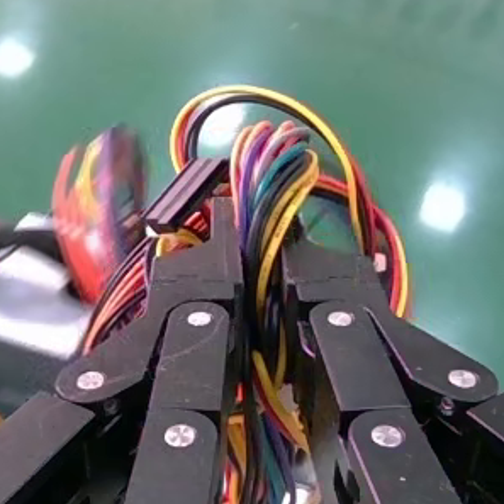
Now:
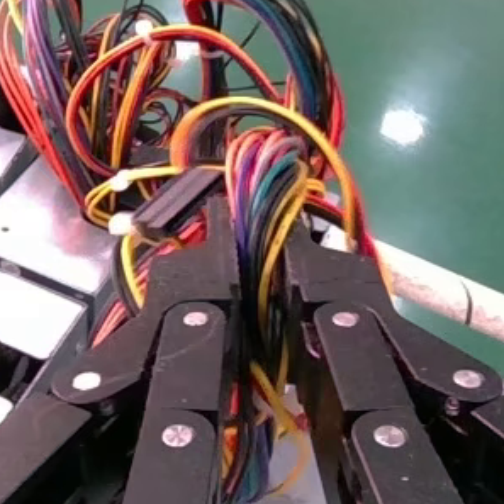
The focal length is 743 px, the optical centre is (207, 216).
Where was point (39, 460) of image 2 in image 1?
on the gripper
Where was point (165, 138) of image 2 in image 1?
hidden
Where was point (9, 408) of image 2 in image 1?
out of view
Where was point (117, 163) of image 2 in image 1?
hidden
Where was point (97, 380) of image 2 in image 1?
on the gripper
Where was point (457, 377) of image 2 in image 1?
on the gripper
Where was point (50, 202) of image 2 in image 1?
hidden
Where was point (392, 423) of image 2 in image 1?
on the gripper
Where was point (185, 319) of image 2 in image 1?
on the gripper
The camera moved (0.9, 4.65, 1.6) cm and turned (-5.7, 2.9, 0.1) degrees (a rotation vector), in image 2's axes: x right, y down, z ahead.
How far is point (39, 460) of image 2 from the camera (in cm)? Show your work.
In image 1: it moves with the camera, so can't triangulate
Depth by eye ≈ 8.7 cm
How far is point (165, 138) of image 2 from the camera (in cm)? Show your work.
In image 1: hidden, so can't triangulate
Depth by eye ≈ 33.1 cm
